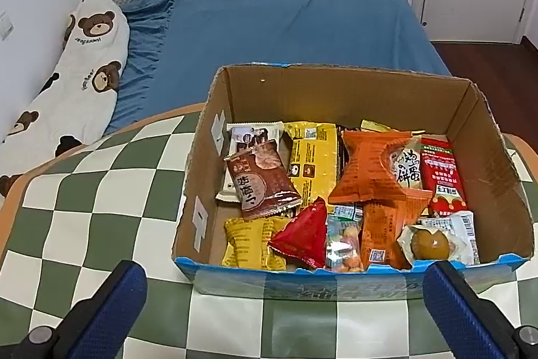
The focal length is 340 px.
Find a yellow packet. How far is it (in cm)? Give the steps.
Location: (313, 173)
Edge pixels: (288, 165), (338, 160)
Size in pixels = sqrt((338 - 288)^2 + (165 - 160)^2) = 50 px
Real size ≈ 5.9 cm
Distance from the camera = focal length * real size / size in pixels = 340 * 5.9 / 50 = 40.1 cm
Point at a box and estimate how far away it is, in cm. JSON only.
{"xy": [245, 93], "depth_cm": 42.7}
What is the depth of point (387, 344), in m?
0.308
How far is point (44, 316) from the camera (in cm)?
32.2
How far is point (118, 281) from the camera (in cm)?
9.0
